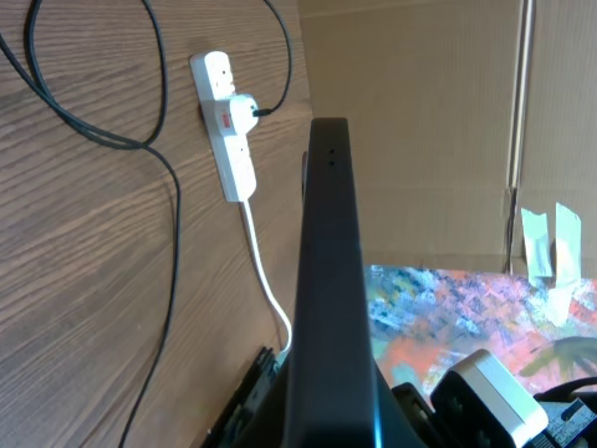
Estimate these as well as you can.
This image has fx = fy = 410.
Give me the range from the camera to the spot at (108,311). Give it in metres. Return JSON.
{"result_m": 0.428}
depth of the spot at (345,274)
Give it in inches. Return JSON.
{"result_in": 3.3}
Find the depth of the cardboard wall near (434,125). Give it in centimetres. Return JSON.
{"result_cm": 84.2}
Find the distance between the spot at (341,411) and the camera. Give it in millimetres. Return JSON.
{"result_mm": 62}
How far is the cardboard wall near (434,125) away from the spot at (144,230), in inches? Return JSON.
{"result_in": 24.9}
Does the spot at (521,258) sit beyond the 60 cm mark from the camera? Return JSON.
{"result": true}
